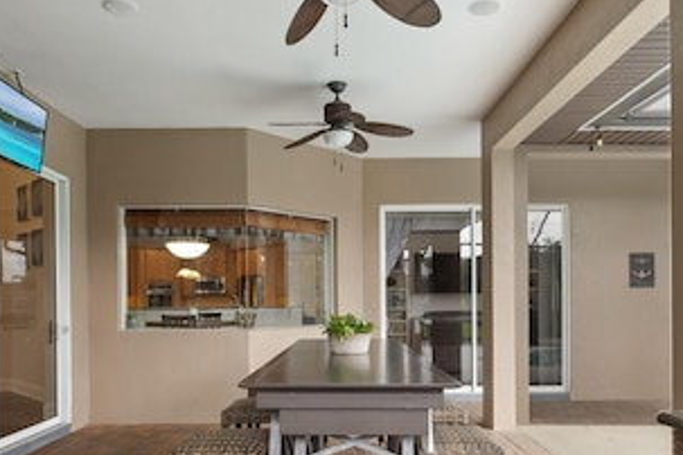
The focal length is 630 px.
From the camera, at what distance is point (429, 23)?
2.90 m

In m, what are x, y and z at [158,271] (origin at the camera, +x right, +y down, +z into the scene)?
(-1.74, 0.45, 6.01)

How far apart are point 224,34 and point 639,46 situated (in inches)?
98.0

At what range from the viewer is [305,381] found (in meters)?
2.45

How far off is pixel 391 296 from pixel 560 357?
206cm

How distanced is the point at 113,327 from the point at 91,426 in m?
0.93

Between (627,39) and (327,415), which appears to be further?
(627,39)

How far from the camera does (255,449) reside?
2527 millimetres

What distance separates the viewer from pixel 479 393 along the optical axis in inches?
274

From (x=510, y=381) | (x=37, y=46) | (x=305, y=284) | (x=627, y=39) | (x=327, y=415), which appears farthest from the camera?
(x=305, y=284)

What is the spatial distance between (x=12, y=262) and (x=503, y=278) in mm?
3966

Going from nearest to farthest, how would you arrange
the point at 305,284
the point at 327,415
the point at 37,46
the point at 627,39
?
the point at 327,415, the point at 627,39, the point at 37,46, the point at 305,284

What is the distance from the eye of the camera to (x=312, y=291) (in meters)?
6.60

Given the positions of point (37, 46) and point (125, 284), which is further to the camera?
point (125, 284)

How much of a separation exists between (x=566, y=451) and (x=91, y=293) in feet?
14.4

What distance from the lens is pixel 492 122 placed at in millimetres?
5502

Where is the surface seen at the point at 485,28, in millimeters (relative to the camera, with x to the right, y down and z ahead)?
(872, -1167, 3955)

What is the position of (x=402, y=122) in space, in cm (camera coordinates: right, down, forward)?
(57, -92, 593)

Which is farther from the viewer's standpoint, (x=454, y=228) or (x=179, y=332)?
(x=454, y=228)

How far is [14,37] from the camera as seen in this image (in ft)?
13.5

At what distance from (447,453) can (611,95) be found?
10.8 feet

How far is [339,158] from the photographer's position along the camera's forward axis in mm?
6942

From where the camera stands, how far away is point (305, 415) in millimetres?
2408
